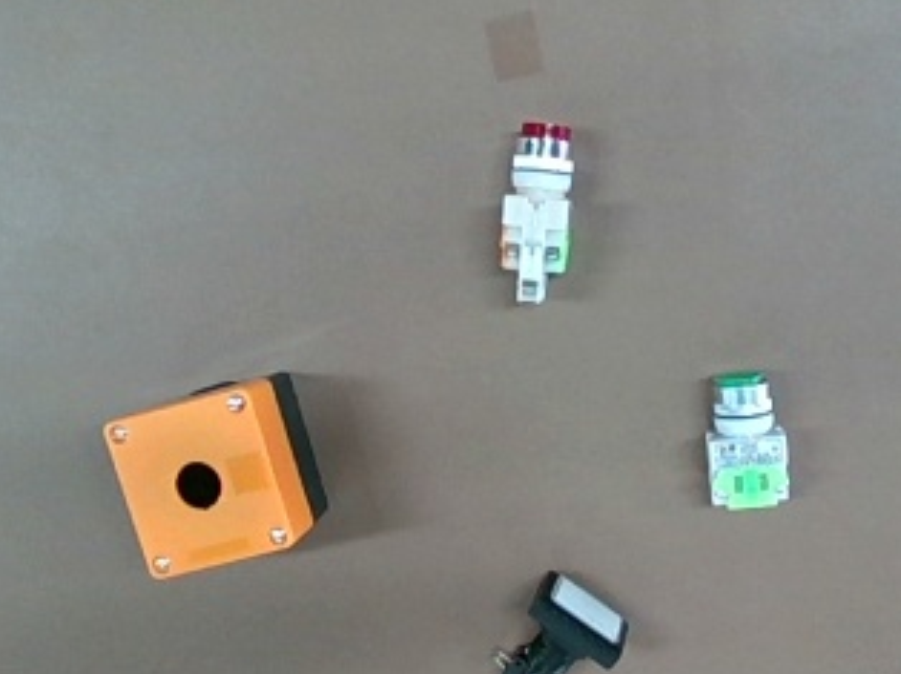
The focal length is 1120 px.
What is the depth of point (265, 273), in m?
0.552
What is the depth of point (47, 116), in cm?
54.4
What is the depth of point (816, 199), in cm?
53.8
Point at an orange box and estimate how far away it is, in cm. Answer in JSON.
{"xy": [213, 468], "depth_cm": 50.4}
